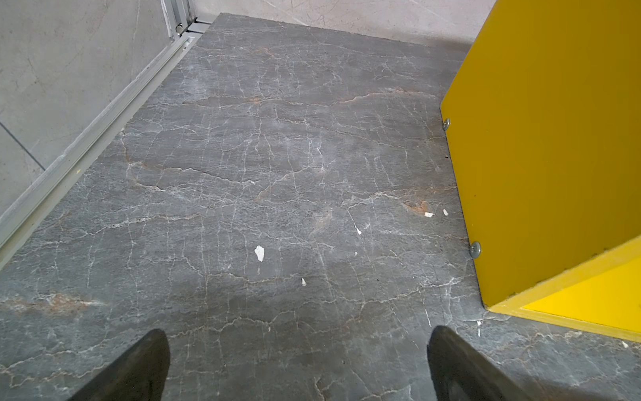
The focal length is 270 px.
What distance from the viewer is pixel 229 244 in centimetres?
17.6

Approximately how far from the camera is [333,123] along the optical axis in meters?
0.260

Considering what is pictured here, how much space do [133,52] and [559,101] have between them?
42.0 centimetres

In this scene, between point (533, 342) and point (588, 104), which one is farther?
point (533, 342)

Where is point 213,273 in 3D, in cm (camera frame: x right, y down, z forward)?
(-6.8, 4.3, 16.4)

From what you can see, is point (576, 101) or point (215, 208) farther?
point (215, 208)

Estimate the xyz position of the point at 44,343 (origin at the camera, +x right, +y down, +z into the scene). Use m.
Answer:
(-0.147, 0.071, 0.130)

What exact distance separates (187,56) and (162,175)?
0.571 ft

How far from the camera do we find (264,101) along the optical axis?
0.267 meters

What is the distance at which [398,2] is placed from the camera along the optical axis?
14.39 inches

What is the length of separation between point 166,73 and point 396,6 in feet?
1.013

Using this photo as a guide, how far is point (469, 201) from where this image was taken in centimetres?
21.2

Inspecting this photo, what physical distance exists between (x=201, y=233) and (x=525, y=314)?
0.684 feet

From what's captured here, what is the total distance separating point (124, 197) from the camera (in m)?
0.185

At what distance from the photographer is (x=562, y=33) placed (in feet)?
0.498

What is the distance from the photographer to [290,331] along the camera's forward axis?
0.498 ft

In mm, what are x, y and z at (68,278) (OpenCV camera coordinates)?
(-153, 44, 150)

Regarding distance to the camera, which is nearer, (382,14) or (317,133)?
(317,133)

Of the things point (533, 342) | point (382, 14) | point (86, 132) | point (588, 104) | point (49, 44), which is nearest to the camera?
point (588, 104)

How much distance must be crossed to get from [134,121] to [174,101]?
0.042 m

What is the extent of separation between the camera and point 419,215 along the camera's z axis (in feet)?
0.688

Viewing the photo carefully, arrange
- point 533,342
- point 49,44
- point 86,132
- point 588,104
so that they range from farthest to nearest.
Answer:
point 86,132
point 49,44
point 533,342
point 588,104

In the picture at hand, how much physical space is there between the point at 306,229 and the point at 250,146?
91mm
